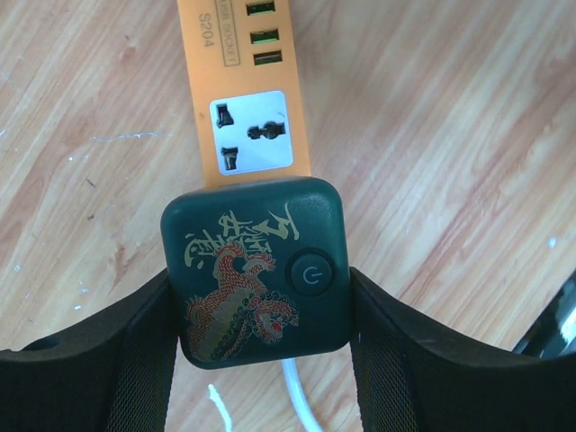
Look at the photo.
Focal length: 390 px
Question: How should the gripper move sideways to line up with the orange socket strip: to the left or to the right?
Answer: Left.

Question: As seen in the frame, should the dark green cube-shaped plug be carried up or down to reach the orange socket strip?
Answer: Up.

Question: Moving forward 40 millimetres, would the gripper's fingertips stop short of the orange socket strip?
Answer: Yes.

